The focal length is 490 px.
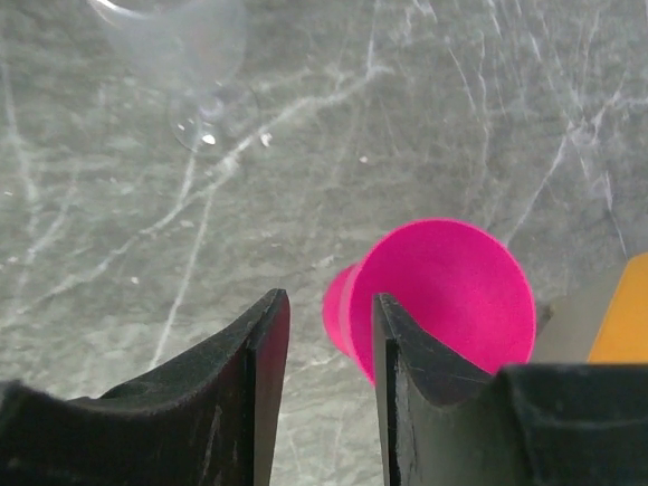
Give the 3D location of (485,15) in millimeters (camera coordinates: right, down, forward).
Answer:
(137, -193, 401)

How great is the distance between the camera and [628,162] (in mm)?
397

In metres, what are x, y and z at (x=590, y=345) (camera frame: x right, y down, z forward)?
(0.154, 0.060, 0.272)

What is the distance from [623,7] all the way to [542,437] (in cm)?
51.0

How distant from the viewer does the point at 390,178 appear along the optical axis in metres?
0.378

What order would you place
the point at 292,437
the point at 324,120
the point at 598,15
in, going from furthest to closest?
the point at 598,15 > the point at 324,120 > the point at 292,437

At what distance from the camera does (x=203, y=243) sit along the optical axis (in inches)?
14.23

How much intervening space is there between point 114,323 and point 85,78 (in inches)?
7.20

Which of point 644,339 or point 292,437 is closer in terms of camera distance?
point 644,339

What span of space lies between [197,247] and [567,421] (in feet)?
1.140

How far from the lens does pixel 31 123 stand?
14.23 inches

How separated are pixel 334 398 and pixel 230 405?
11.47 inches

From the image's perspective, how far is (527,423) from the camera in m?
0.031

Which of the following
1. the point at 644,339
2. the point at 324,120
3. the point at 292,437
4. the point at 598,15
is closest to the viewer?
the point at 644,339

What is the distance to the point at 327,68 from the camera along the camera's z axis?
38.4 cm

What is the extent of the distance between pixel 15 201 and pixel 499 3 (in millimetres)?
412

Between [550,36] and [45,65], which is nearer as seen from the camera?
[45,65]

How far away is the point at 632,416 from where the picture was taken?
0.031 meters

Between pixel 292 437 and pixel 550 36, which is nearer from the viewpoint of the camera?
pixel 292 437

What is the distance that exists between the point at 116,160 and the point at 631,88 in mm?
429

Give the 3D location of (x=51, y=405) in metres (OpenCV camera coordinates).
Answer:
(-0.021, 0.012, 0.038)

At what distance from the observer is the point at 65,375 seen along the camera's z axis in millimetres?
343

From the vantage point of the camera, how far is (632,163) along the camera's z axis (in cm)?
39.7
